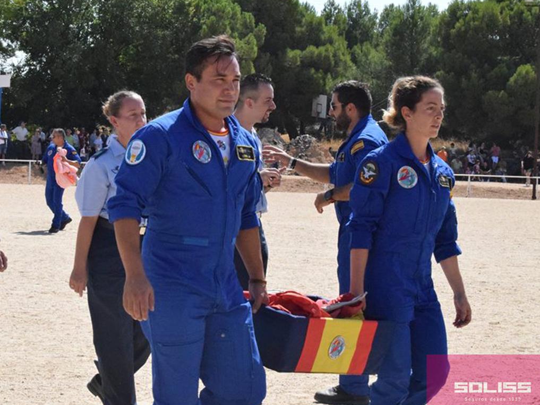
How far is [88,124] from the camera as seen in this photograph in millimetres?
46952

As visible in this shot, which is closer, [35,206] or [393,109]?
[393,109]

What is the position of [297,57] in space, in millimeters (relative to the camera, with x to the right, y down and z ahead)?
(1587, -8528, 54135)

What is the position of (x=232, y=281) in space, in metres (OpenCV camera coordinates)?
(-0.16, 0.33, 3.87)

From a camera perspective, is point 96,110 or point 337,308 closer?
point 337,308

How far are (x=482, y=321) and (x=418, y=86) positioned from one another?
4.55 meters

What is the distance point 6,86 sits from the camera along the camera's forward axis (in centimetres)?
3556

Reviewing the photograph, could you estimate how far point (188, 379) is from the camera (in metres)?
3.69

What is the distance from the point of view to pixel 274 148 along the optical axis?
6580 mm

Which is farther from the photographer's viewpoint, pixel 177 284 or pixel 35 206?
pixel 35 206

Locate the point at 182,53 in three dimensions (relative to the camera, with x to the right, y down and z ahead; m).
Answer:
(-4.52, -7.70, 47.55)

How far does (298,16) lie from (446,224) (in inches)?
2128

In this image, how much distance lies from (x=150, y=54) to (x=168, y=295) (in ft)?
146

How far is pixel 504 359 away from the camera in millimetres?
7115

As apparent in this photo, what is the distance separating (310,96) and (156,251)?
51090mm

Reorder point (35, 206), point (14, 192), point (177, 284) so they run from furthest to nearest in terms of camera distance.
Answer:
1. point (14, 192)
2. point (35, 206)
3. point (177, 284)

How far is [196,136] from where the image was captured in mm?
3786

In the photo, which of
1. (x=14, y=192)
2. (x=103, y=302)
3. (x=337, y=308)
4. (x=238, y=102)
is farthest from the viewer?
(x=14, y=192)

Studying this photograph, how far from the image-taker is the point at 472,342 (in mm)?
7797

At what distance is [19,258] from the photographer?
12629mm

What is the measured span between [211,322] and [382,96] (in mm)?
53665

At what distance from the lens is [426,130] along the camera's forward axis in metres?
4.71

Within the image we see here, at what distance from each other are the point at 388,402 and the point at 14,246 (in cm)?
1042
